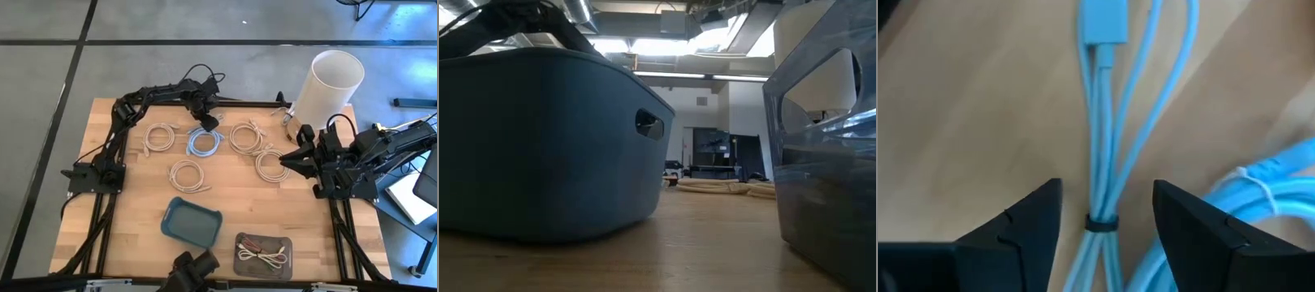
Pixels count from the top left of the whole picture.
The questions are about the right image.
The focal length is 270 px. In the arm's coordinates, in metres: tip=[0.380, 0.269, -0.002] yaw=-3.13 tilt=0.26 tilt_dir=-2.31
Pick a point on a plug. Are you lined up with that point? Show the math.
Plug: at (1103, 21)
Going straight down, the gripper lands at: (1106, 190)
Error right in the image ≈ -0.004 m
Error up in the image ≈ 0.062 m
Image right, in the arm's axes = (cos(yaw), sin(yaw)) = (cos(-3.13), sin(-3.13)) = (-1.000, -0.012)
Image up, in the arm's axes = (-sin(yaw), cos(yaw)) = (0.012, -1.000)
Move = error right × image right + error up × image up = -0.004 × (-1.000, -0.012) + 0.062 × (0.012, -1.000) = (0.005, -0.062) m
Target = tip + move = (0.380, 0.269) + (0.005, -0.062) = (0.385, 0.207) m
Distance to move = √(0.005² + (-0.062)²) = 0.062 m
Lined up (within 0.02 m)? 0.062 ≥ 0.02, so no
